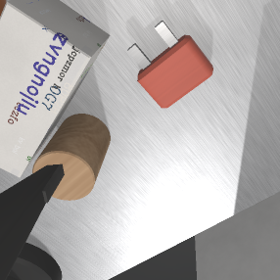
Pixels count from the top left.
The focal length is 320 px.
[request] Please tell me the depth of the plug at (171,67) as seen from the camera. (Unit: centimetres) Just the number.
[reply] 19.7
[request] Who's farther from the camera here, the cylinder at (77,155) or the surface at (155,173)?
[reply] surface at (155,173)
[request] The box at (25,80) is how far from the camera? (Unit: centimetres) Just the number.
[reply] 17.5
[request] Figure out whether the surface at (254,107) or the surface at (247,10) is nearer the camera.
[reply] surface at (247,10)
